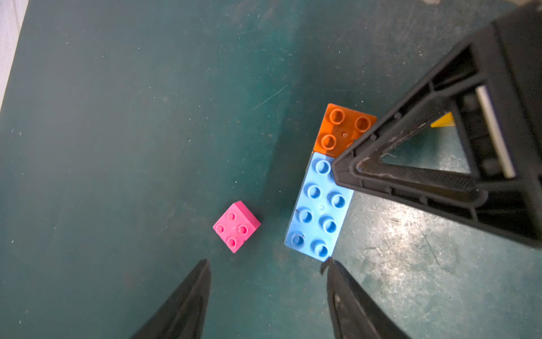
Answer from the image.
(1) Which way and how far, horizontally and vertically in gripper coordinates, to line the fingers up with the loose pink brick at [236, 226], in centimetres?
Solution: 3.0cm to the left, then 3.8cm down
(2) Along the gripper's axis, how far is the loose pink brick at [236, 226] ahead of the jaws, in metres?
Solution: Approximately 0.070m
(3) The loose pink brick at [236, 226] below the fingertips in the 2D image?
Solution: No
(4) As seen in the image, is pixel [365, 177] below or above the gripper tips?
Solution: Above
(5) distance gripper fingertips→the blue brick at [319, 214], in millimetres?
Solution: Approximately 49mm
